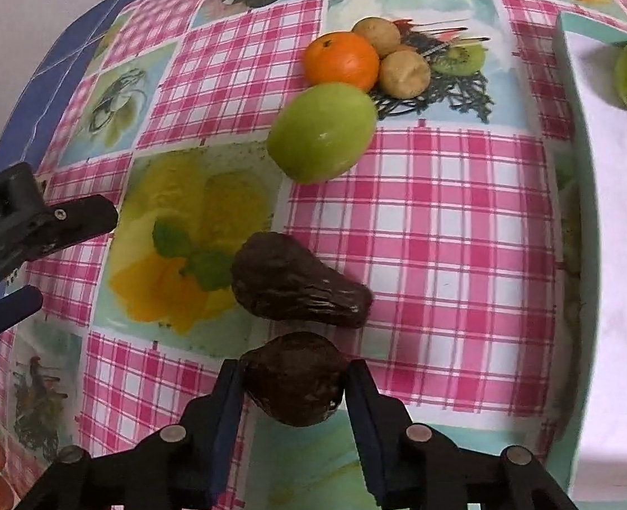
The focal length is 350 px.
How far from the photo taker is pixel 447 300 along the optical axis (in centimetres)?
12.8

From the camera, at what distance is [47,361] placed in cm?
18.6

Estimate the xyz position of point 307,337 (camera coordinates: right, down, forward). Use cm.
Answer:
(-0.2, 2.9, 11.8)

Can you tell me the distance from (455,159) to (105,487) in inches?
6.71

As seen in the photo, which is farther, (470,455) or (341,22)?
(341,22)

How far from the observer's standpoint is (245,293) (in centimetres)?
12.3

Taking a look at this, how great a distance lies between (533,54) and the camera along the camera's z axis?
144mm

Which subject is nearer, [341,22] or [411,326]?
[411,326]

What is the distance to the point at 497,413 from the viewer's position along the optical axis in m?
0.109

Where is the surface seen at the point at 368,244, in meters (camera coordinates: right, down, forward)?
(0.023, -0.004, 0.144)

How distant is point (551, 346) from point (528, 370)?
0.54 inches

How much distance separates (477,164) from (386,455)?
0.126 m

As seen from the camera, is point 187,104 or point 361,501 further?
point 187,104

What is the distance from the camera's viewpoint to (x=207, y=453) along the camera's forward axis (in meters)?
0.065

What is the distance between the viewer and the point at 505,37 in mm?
151

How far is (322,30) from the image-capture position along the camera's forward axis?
0.190 metres

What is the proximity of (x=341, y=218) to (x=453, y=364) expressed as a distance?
78 mm

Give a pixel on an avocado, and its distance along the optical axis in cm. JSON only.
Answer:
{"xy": [293, 387], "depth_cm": 10.4}
